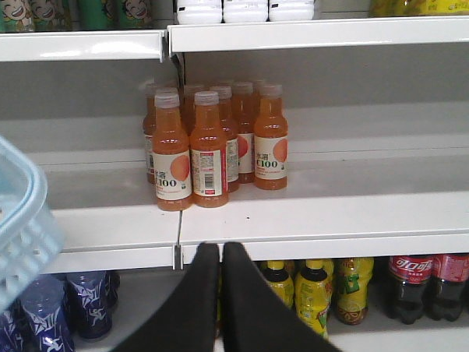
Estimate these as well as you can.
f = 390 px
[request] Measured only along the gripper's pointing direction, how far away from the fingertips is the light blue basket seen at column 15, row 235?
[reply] 19.6 cm
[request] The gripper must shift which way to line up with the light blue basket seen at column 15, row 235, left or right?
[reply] left
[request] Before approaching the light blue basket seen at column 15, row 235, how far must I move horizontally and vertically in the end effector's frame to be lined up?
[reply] 17.3 cm to the left; 9.9 cm down
